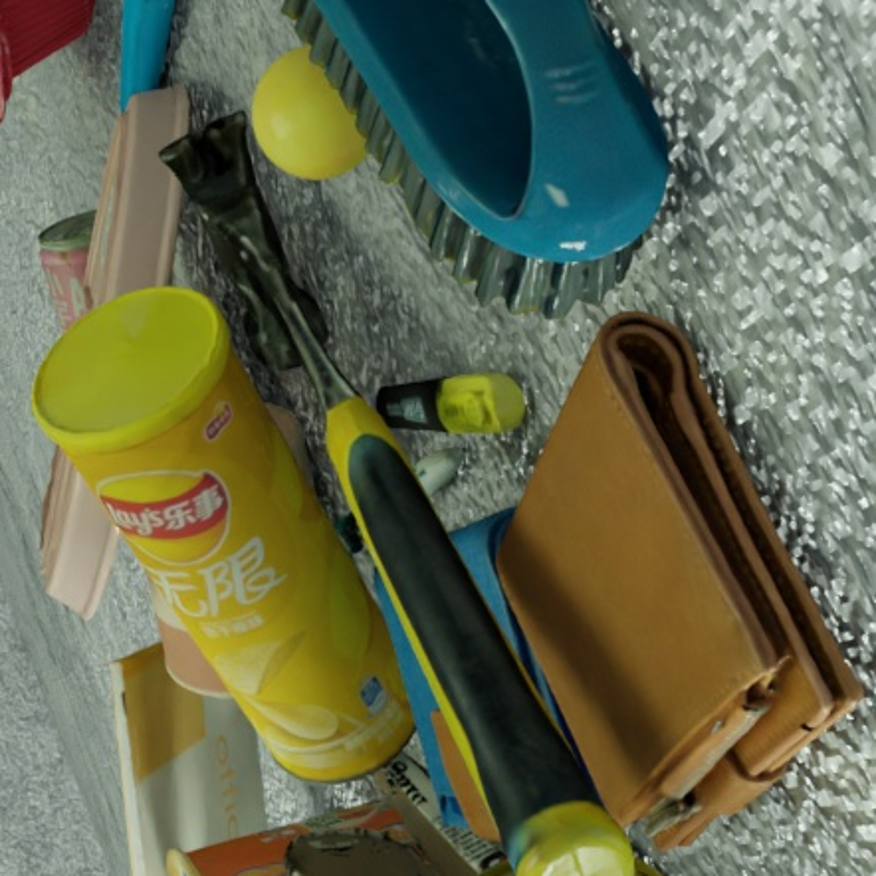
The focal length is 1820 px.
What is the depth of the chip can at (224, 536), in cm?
67.4
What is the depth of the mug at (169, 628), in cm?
81.3
